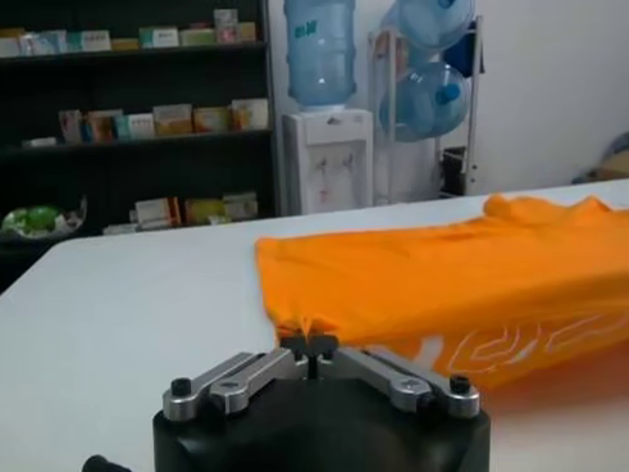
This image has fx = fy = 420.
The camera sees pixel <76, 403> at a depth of 28.7 cm.
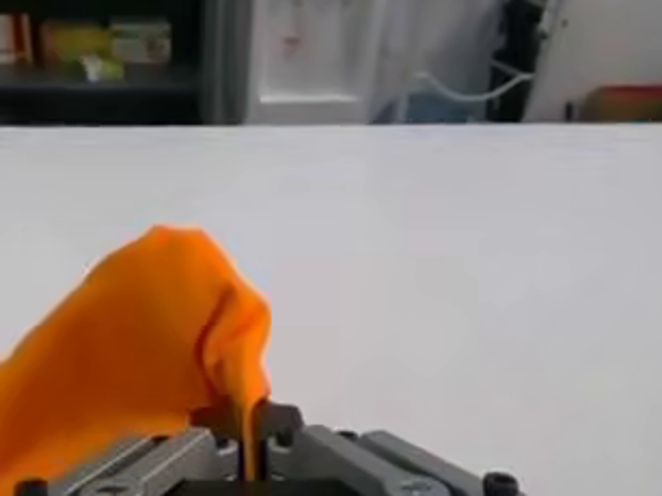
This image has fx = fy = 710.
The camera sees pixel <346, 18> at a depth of 156.7 cm.
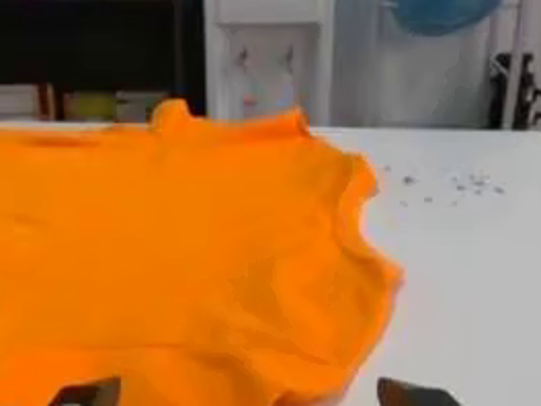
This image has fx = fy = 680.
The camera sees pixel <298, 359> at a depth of 32.9 cm.
